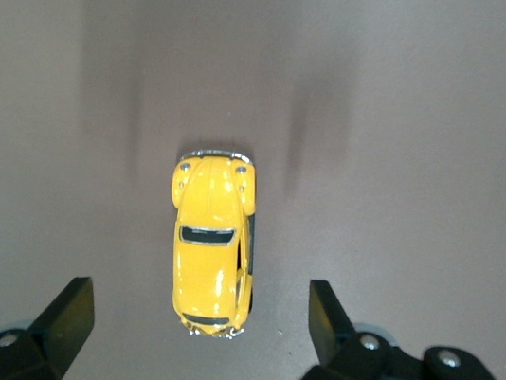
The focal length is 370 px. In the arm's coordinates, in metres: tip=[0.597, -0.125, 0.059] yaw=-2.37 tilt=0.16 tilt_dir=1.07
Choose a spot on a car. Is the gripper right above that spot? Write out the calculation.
Car: pixel (211, 245)
Going straight down, the gripper lands at: (215, 259)
Gap right in the picture ≈ -0.002 m
Gap up in the picture ≈ 0.008 m
Picture right, in the arm's axes = (cos(yaw), sin(yaw)) = (cos(-2.37), sin(-2.37)) = (-0.717, -0.697)
Picture up, in the arm's axes = (-sin(yaw), cos(yaw)) = (0.697, -0.717)
Move = gap right × picture right + gap up × picture up = -0.002 × (-0.717, -0.697) + 0.008 × (0.697, -0.717) = (0.007, -0.004) m
New position = tip + move = (0.597, -0.125) + (0.007, -0.004) = (0.604, -0.129) m
Distance to move = √(0.007² + (-0.004)²) = 0.008 m
Lined up (within 0.02 m)? 0.008 < 0.02, so yes
